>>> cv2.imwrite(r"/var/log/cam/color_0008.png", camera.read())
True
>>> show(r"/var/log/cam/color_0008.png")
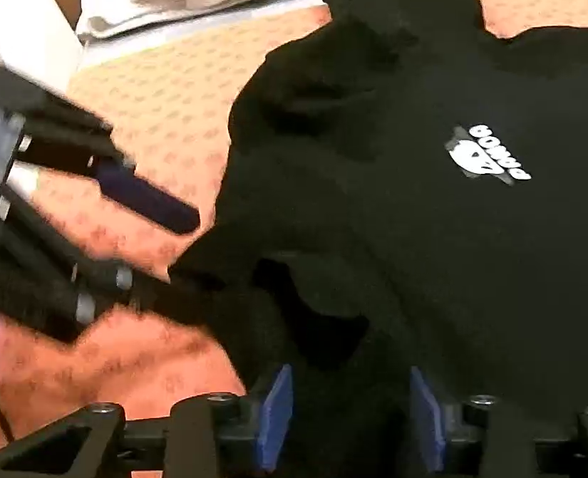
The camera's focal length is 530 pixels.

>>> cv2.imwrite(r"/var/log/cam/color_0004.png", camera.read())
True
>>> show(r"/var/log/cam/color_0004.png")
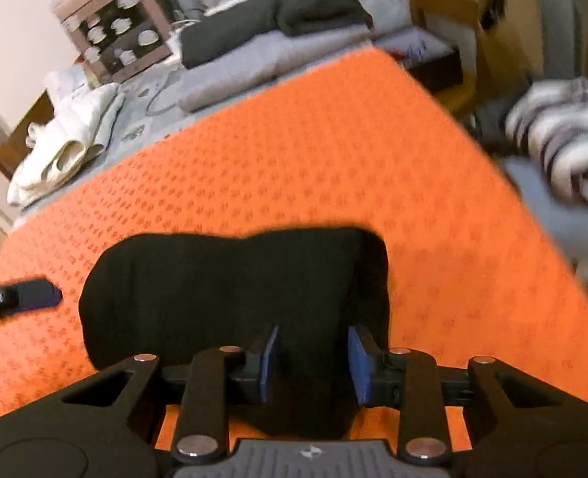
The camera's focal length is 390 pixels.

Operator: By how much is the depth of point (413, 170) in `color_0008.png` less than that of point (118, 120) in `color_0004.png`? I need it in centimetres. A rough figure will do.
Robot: 48
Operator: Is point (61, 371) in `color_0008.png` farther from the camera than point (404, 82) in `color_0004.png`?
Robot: no
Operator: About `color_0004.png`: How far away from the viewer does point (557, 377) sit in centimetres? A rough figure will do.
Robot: 19
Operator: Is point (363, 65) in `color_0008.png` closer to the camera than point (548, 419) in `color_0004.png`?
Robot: no
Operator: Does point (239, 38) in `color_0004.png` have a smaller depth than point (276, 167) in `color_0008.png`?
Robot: no
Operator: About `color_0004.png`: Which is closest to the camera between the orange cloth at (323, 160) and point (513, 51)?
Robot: orange cloth at (323, 160)
